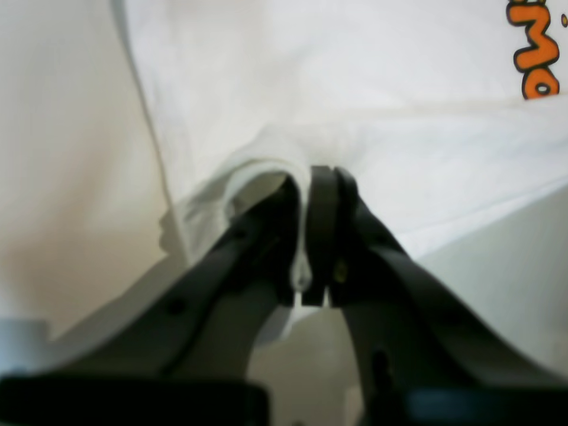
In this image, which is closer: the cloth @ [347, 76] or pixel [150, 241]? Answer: Pixel [150, 241]
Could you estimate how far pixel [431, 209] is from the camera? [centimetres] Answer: 17.5 centimetres
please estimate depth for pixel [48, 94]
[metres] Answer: 0.129 metres
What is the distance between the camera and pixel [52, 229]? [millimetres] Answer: 130 millimetres
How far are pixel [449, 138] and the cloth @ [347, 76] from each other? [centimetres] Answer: 6.7 centimetres
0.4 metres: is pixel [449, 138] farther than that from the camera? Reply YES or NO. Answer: NO
